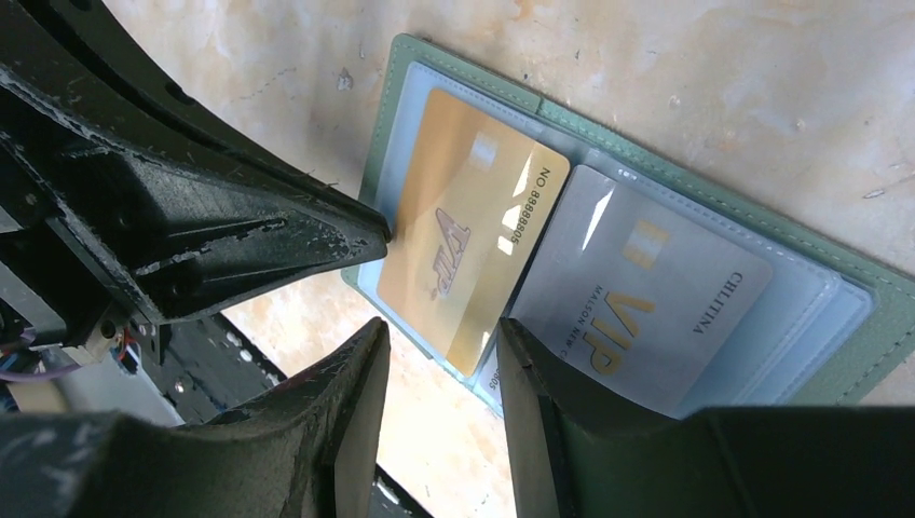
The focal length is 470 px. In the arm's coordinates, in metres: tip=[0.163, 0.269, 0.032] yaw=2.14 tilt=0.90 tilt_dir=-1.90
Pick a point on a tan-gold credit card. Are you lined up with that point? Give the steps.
Tan-gold credit card: at (485, 175)
Where the gripper would land if lowered straight down: (471, 315)
Offset right in the image: about 0.007 m
Offset up in the image: about 0.048 m
Image right, in the arm's axes = (cos(yaw), sin(yaw)) = (cos(2.14), sin(2.14)) = (-0.539, 0.842)
Image up, in the arm's axes = (-sin(yaw), cos(yaw)) = (-0.842, -0.539)
Move = offset right * image right + offset up * image up = 0.007 * (-0.539, 0.842) + 0.048 * (-0.842, -0.539) = (-0.044, -0.020) m
Target = tip + move = (0.163, 0.269) + (-0.044, -0.020) = (0.119, 0.249) m
Distance to move = sqrt((-0.044)^2 + (-0.020)^2) = 0.048 m
Lined up (within 0.02 m)? 0.048 >= 0.02, so no
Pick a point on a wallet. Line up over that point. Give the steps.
Wallet: at (779, 328)
Where the gripper would land if lowered straight down: (471, 315)
Offset right in the image: about 0.087 m
Offset up in the image: about 0.015 m (as if seen from straight overhead; perspective puts the point's pixel below the landing spot)
Image right, in the arm's axes = (cos(yaw), sin(yaw)) = (cos(2.14), sin(2.14)) = (-0.539, 0.842)
Image up, in the arm's axes = (-sin(yaw), cos(yaw)) = (-0.842, -0.539)
Move = offset right * image right + offset up * image up = 0.087 * (-0.539, 0.842) + 0.015 * (-0.842, -0.539) = (-0.060, 0.065) m
Target = tip + move = (0.163, 0.269) + (-0.060, 0.065) = (0.103, 0.334) m
Distance to move = sqrt((-0.060)^2 + 0.065^2) = 0.088 m
Lined up before the move (within 0.02 m)? 0.088 >= 0.02, so no
